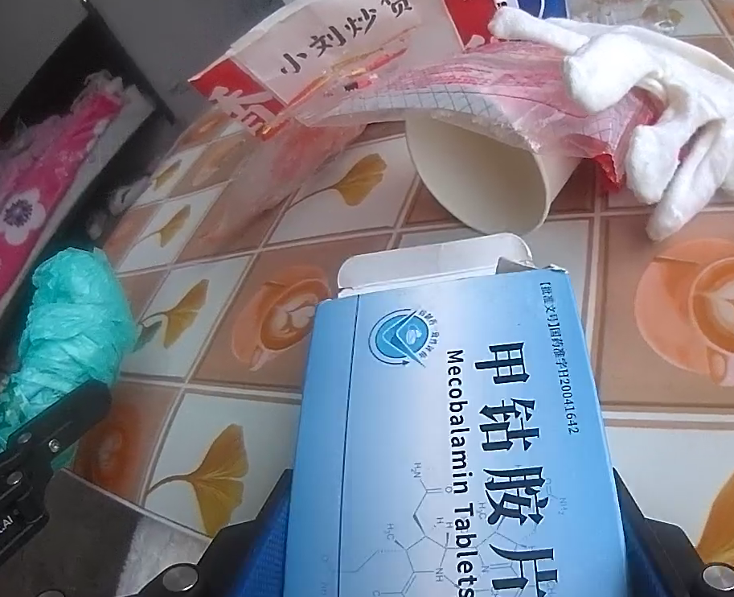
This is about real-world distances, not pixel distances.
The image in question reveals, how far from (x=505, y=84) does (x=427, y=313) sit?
0.304ft

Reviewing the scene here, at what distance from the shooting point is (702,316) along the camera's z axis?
0.14 m

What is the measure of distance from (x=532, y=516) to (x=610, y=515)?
0.02 meters

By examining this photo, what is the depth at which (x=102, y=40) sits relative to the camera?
182.9 cm

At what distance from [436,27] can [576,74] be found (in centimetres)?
15.9

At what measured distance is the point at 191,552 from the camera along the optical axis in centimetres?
19.3

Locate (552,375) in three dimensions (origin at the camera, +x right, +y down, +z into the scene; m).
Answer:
(0.041, 0.017, 0.103)

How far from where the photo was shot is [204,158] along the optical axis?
484 millimetres

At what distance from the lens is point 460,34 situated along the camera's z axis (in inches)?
10.42

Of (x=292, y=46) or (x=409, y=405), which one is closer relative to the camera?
(x=409, y=405)

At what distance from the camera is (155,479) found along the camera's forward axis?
22.1 centimetres

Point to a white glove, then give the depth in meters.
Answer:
(668, 94), 0.150 meters

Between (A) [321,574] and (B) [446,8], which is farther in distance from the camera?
(B) [446,8]

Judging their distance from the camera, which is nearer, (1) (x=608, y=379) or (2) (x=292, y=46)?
(1) (x=608, y=379)

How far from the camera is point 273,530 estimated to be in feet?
0.30

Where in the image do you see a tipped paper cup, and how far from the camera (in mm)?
(483, 183), 207 mm

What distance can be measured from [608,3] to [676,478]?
0.27 meters

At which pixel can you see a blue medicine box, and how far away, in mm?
(459, 512), 89 mm

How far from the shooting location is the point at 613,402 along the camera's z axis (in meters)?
0.14

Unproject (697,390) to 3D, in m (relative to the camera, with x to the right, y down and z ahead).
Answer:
(0.102, 0.027, 0.127)
